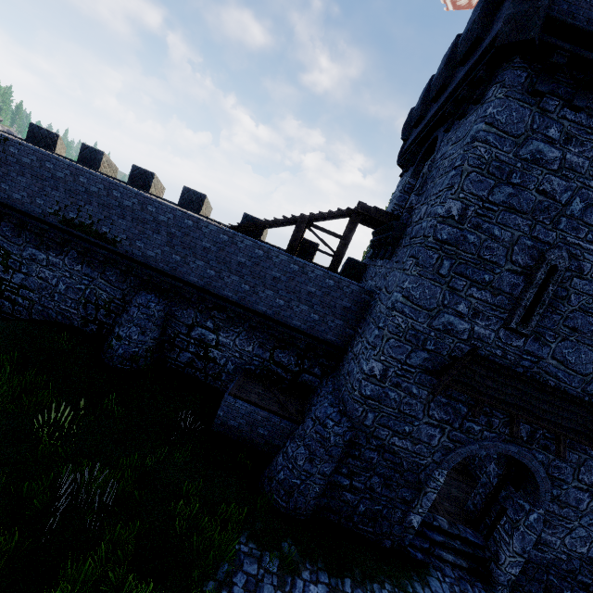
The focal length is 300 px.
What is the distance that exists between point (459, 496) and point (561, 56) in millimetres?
14682

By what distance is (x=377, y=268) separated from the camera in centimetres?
1277

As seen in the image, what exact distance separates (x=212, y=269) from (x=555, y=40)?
462 inches

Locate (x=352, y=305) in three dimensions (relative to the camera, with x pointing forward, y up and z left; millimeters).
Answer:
(11656, -346, -2204)

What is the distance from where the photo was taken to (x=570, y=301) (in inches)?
318

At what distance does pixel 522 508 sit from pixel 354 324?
767 cm

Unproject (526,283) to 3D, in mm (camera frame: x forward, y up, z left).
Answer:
(8078, 341, -6273)

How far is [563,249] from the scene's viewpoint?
7867 mm

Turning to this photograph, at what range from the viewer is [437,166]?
10.1 meters

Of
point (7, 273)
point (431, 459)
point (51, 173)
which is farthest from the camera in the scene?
point (7, 273)

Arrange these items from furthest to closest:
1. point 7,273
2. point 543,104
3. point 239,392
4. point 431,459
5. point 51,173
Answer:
point 7,273, point 51,173, point 239,392, point 431,459, point 543,104

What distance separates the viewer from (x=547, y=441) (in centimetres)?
864

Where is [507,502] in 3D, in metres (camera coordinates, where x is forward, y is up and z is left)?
(9.80, -6.81, -6.96)

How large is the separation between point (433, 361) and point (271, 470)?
594 centimetres

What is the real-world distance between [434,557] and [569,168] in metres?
11.9

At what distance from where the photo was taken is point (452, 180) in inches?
321

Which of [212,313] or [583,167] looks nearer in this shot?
[583,167]

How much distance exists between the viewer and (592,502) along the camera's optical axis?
877cm

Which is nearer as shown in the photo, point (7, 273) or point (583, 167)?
point (583, 167)

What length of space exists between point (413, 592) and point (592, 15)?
14737 millimetres

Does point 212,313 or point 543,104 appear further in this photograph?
point 212,313

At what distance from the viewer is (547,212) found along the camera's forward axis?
7.84 metres

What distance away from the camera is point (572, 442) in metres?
8.59
